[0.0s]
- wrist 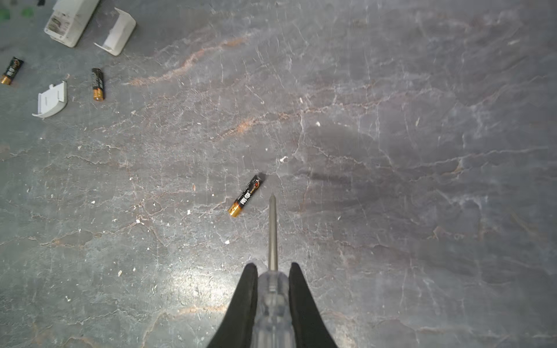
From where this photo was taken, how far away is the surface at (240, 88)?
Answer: Its depth is about 8.6 inches.
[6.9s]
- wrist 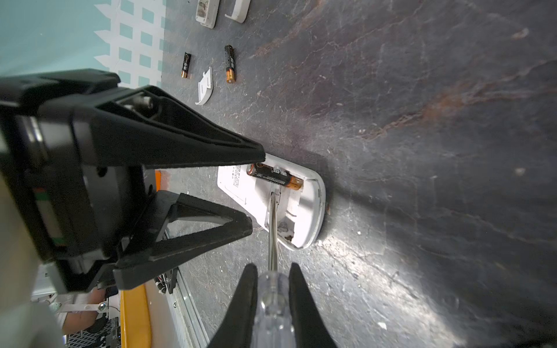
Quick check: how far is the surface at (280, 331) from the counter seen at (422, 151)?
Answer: The distance is about 3.8 inches.
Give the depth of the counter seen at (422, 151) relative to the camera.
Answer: Roughly 3.8 inches from the viewpoint.
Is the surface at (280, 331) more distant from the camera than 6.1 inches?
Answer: No
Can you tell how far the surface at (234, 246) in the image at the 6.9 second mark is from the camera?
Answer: 9.2 inches or so.
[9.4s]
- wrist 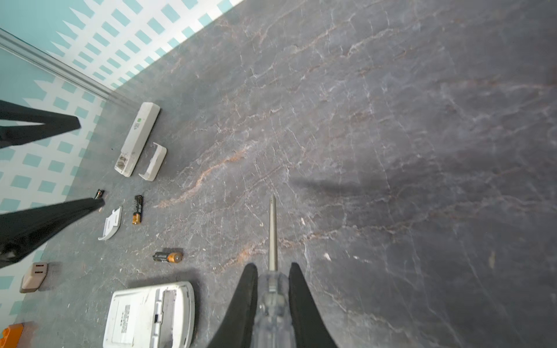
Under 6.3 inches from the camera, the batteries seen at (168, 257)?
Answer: No
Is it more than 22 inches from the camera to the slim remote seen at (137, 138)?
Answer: No
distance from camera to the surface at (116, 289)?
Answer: Roughly 10.8 inches from the viewpoint.
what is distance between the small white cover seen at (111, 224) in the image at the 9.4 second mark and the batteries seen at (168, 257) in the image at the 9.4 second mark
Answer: It's about 8.0 inches.
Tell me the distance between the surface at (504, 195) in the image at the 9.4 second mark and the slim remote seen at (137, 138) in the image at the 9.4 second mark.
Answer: Looks like 18.0 inches.
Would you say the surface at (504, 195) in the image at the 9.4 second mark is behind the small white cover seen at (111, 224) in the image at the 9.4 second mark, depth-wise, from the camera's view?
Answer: No
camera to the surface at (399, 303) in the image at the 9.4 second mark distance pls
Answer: Somewhere near 4.5 inches.
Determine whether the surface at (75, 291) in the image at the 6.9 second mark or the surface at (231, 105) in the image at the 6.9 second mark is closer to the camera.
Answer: The surface at (75, 291) in the image at the 6.9 second mark.
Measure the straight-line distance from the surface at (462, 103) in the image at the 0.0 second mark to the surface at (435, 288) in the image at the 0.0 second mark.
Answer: Around 5.8 inches, point to point.
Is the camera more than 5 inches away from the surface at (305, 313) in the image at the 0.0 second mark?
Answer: No
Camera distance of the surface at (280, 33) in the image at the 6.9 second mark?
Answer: About 7.0 inches from the camera.
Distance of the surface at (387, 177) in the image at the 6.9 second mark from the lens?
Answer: Depth: 4.3 inches.
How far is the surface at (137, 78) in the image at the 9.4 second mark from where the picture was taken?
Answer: Around 20.7 inches.
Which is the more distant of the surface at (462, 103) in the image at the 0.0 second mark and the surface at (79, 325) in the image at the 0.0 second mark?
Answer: I think the surface at (79, 325) in the image at the 0.0 second mark.
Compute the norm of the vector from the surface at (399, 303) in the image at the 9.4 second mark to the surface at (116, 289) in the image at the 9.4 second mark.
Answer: My estimate is 13.7 inches.
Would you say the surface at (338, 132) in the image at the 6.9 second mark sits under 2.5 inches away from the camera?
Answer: No
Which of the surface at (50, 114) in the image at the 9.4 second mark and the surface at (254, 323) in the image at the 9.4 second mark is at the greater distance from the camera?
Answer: The surface at (50, 114) in the image at the 9.4 second mark sits farther back.
